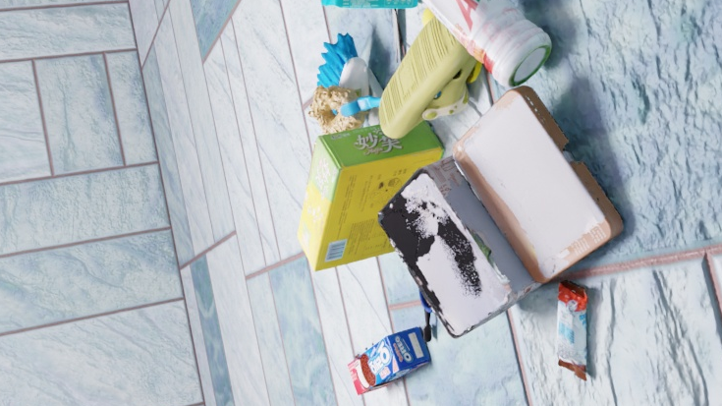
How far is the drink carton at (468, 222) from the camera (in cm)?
108.7
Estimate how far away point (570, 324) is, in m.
0.93
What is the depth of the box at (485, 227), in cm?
95.7
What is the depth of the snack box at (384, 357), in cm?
138.8
